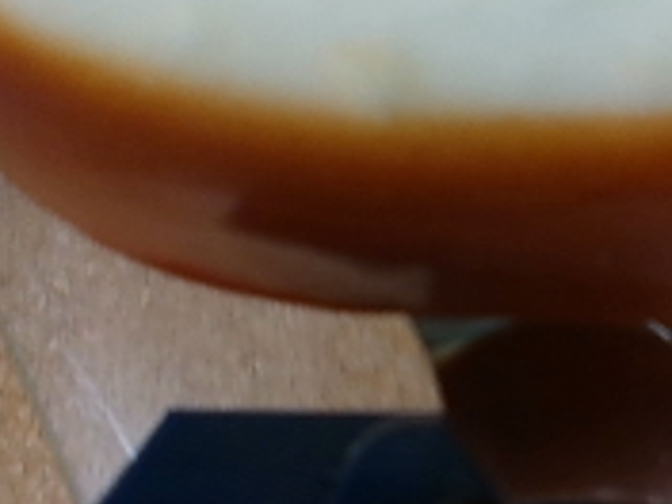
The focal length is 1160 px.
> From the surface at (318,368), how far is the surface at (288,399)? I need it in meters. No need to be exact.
0.01
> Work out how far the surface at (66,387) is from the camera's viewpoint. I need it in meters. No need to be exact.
0.25
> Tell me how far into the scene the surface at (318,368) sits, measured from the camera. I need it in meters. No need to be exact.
0.24
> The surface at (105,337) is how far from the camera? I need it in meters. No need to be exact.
0.25
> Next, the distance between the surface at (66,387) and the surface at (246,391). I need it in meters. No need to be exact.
0.04
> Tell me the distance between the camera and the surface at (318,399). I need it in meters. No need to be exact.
0.24
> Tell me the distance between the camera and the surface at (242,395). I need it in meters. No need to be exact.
0.24
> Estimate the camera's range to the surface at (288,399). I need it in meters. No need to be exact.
0.24
